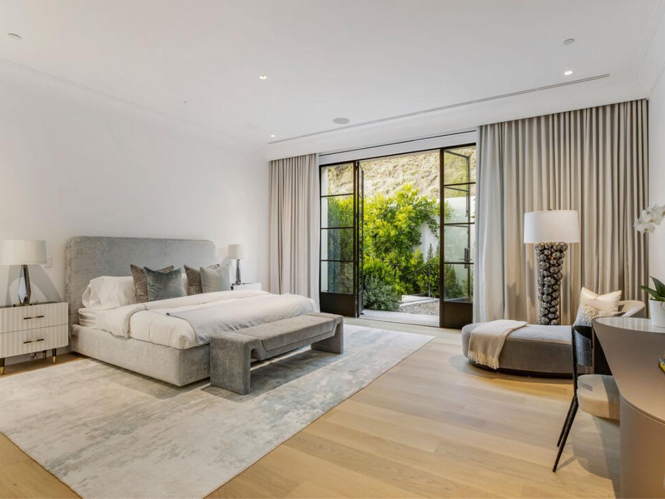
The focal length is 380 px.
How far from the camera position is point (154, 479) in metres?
1.90

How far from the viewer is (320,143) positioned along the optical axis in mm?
6058

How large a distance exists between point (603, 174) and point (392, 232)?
4.83 meters

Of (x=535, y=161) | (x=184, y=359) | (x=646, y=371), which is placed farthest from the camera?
(x=535, y=161)

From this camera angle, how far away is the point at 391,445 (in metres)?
2.19

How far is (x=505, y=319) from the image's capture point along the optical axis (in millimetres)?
4515

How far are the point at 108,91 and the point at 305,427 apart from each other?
13.6ft

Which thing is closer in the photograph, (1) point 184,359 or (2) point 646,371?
(2) point 646,371

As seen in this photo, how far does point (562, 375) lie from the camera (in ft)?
10.5

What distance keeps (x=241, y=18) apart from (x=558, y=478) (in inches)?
140

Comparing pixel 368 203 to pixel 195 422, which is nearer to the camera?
pixel 195 422

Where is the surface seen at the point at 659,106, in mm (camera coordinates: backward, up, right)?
(-3292, 1298, 2983)

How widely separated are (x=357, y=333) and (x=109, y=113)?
13.3 feet

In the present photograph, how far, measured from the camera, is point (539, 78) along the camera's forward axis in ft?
12.4

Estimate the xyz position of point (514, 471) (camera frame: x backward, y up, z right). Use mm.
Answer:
(-1900, -1145, 940)

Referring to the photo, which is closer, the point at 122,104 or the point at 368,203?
the point at 122,104

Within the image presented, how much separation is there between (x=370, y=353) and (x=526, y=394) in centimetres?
160

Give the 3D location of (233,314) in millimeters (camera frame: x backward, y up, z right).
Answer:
(-3521, -606, -913)

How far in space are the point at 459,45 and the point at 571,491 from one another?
3.24 metres

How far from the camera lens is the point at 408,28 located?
2.95m

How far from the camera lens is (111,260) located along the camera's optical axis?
4450mm

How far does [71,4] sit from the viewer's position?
8.99ft

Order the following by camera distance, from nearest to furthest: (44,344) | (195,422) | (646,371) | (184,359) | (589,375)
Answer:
(646,371)
(589,375)
(195,422)
(184,359)
(44,344)
